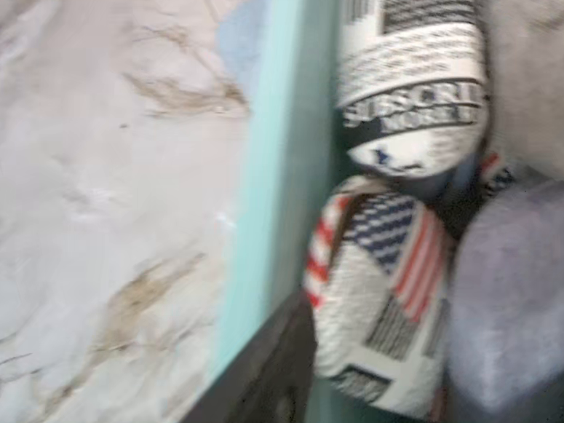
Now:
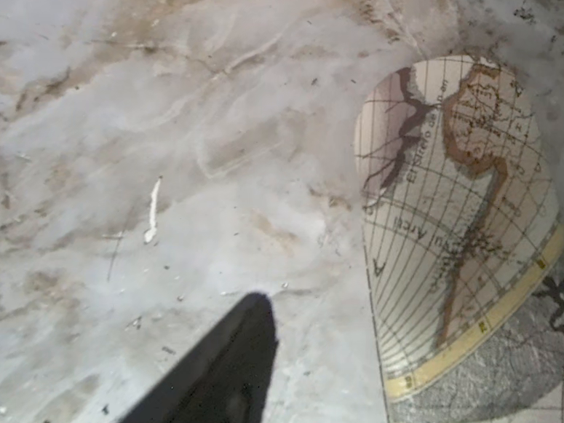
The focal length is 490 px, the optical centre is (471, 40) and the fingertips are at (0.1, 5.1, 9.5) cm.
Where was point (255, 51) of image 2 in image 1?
[185, 328]
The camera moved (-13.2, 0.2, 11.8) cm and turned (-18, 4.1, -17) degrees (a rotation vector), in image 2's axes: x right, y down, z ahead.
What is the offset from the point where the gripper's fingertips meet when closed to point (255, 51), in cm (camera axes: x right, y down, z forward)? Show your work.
Same point in image 1: (185, 328)
Lens distortion: small
With the camera's turn undone = (185, 328) rotated by (18, -4.1, 17) degrees = (120, 67)
Parallax in x = 120 − 255 = -135 px
Pixels from centre = 120 − 471 = -351 px
Depth = (focal length × move right − pixels from centre × move ahead) ÷ parallax = (490 × (-13.2) − (-351) × 11.8) ÷ (-135) = (-6468 − (-4141.8)) ÷ (-135) = -2326.2 ÷ (-135) = 17.2 cm
Right of the camera = (x − centre x) × depth ÷ focal length = (255 − 471) × 17.2 ÷ 490 = -7.6 cm
Down from the camera = (y − centre y) × depth ÷ focal length = (51 − 40) × 17.2 ÷ 490 = 0.4 cm
From the fingertips = (right, down, depth) − fingertips = (-7.6, 0.4, 17.2) − (0.1, 5.1, 9.5) = (-7.7, -4.7, 7.7) cm
Between the fingers? no
